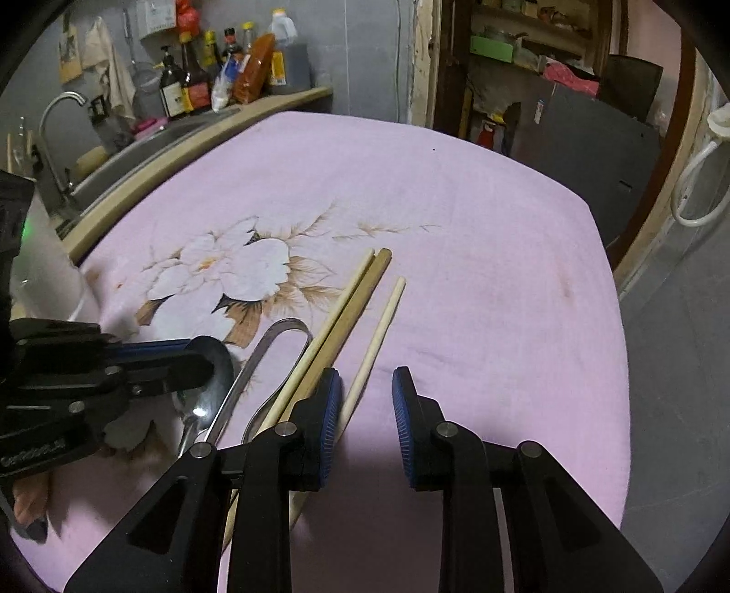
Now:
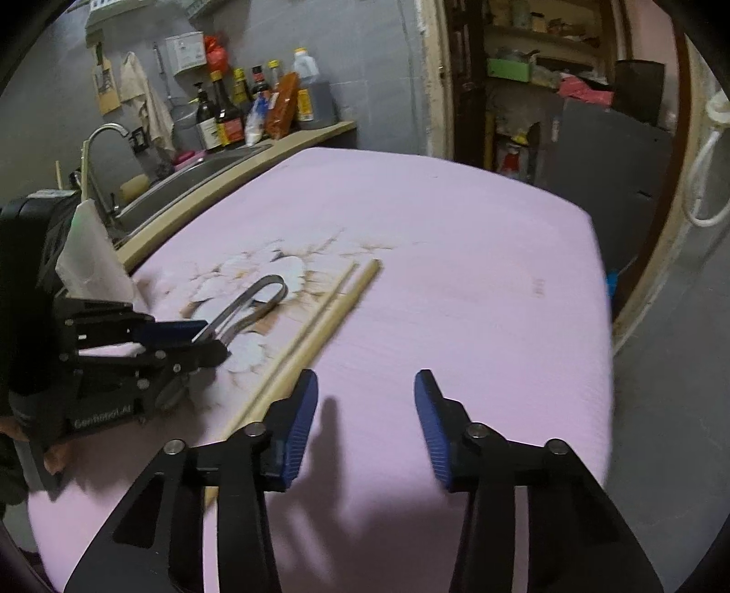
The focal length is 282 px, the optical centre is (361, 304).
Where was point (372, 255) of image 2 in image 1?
[374, 240]
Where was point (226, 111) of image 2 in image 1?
[192, 75]
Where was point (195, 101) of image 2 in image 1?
[160, 65]
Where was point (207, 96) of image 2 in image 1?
[174, 59]
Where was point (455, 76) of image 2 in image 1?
[441, 49]
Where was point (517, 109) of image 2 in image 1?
[495, 88]
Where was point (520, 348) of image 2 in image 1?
[553, 360]
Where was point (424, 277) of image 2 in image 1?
[442, 270]
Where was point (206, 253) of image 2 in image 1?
[165, 235]
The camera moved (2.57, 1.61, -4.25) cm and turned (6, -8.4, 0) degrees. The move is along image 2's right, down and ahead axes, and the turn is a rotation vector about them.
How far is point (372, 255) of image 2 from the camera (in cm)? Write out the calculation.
Match in image 1: (374, 240)
Lens distortion: small
Corrected for the turn = (374, 240) rotated by (-6, 8.4, 0) degrees = (415, 270)
Disparity in x = 415 - 372 = 43 px
Pixels from centre = 415 - 361 = 54 px
Depth = (focal length * move right - pixels from centre * move ahead) / disparity = (282 * 2.57 - 54 * (-4.25)) / 43 = (724.74 - (-229.5)) / 43 = 954.24 / 43 = 22.2 cm
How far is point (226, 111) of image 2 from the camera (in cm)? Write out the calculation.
Match in image 1: (192, 75)
Lens distortion: too large to triangulate
Depth ~ 60.4 cm
